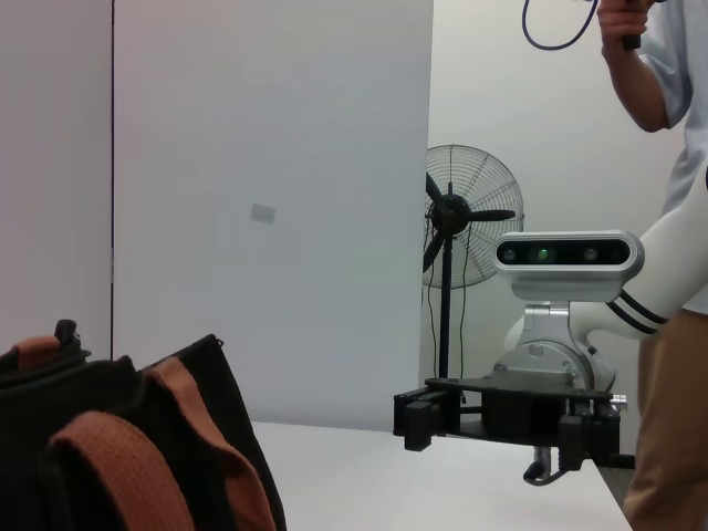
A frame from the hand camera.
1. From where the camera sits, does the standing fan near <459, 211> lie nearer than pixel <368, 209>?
no
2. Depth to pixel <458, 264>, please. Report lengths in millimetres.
about 2794 mm
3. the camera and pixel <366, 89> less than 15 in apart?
no
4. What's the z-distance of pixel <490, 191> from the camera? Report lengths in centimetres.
about 276.1 cm
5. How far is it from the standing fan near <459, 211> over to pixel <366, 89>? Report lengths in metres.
about 1.938 m
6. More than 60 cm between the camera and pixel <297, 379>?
yes
